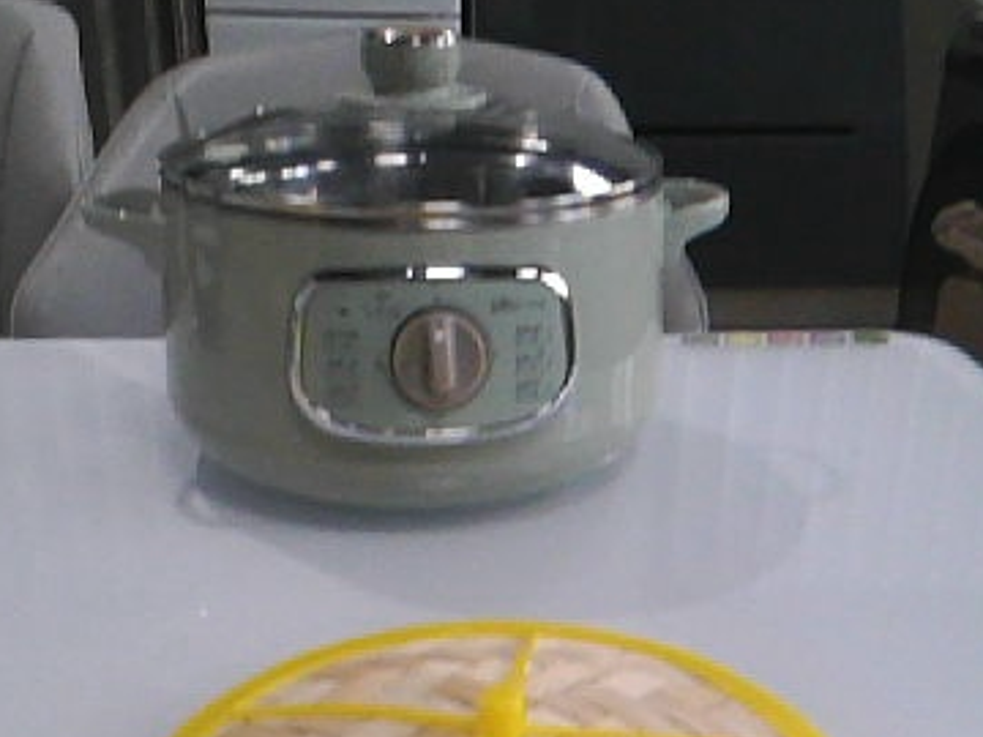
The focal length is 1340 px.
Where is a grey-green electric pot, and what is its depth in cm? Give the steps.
Pixel: (413, 268)
Edges: (162, 184), (654, 373)
Span in pixels = √((654 - 162)² + (373 - 184)²) = 527 px
Actual span ≈ 23.7 cm
Depth = focal length × actual span / span in pixels = 1340 × 23.7 / 527 = 60.3 cm
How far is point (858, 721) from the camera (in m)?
0.48
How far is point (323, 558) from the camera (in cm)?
58.9
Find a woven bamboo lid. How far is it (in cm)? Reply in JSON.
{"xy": [490, 730], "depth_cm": 39.4}
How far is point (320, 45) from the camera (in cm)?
103.0
